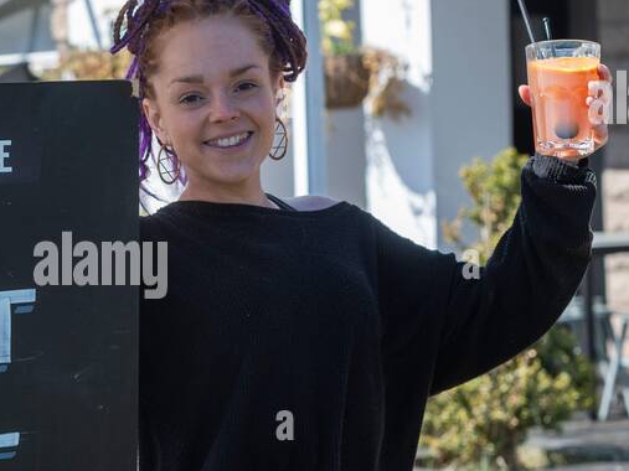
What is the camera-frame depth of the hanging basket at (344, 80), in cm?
1217.2
